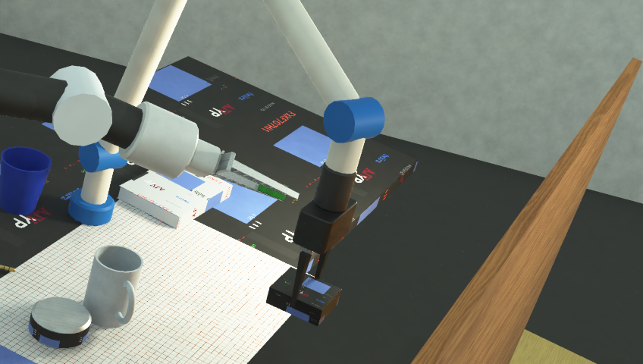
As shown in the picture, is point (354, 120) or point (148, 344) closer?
point (354, 120)

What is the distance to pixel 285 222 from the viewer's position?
219.8 centimetres

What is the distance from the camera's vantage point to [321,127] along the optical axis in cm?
262.4

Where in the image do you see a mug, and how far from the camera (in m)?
[113, 286], 1.724 m

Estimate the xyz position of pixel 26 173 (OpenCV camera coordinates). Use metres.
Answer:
(-0.473, -0.014, 1.911)

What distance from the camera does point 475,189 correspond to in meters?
4.880

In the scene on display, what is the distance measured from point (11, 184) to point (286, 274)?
514mm

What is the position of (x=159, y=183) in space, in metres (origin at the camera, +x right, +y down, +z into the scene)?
(-0.289, 0.003, 2.134)

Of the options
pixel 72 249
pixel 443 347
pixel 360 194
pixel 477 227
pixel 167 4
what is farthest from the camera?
pixel 477 227

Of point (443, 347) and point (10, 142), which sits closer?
point (443, 347)

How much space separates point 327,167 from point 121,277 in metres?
0.355

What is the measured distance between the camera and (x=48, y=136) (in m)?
2.227

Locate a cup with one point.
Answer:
(22, 179)

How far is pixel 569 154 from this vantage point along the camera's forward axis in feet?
5.948

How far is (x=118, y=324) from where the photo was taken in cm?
176.3

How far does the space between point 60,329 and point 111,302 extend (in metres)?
0.098

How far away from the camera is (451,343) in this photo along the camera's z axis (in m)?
1.268

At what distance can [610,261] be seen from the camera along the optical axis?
4653mm

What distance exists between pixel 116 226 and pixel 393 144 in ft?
10.207
